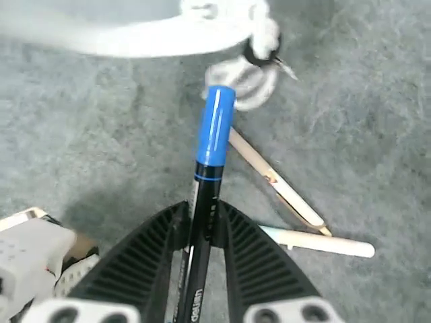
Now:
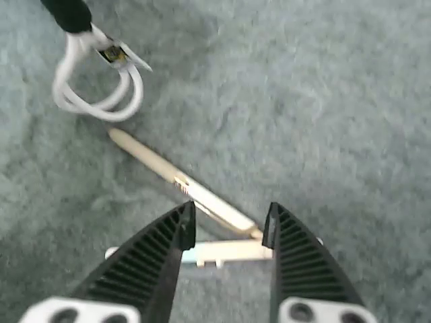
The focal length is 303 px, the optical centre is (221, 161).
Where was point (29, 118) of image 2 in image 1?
[135, 87]
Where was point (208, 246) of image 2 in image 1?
[283, 233]
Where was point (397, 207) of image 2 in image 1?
out of view
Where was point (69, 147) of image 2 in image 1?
[172, 122]
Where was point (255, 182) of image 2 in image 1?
[331, 185]
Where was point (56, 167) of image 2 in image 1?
[160, 139]
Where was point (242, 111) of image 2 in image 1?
[335, 118]
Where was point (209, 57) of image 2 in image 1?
[316, 52]
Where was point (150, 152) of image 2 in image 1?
[245, 143]
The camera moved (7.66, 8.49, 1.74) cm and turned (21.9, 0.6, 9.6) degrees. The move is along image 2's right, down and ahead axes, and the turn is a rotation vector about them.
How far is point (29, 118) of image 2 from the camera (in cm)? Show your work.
Same point in image 1: (135, 87)
Lens distortion: small
With the camera's turn undone = (135, 87) rotated by (-21.9, -0.6, -9.6) degrees = (131, 220)
Disparity in x = 131 - 29 = 102 px
Pixels from centre = 131 - 221 = -90 px
Depth = (focal length * move right - pixels from centre * move ahead) / disparity = (303 * 7.66 - (-90) * 1.74) / 102 = (2320.98 - (-156.6)) / 102 = 2477.58 / 102 = 24.3 cm
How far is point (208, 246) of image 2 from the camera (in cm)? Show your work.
Same point in image 1: (283, 233)
Lens distortion: small
With the camera's turn undone = (283, 233) rotated by (-21.9, -0.6, -9.6) degrees = (315, 360)
Disparity in y = 360 - 246 = 114 px
Pixels from centre = 360 - 161 = 199 px
Depth = (focal length * move down - pixels from centre * move ahead) / disparity = (303 * 8.49 - 199 * 1.74) / 114 = (2572.47 - 346.26) / 114 = 2226.21 / 114 = 19.5 cm
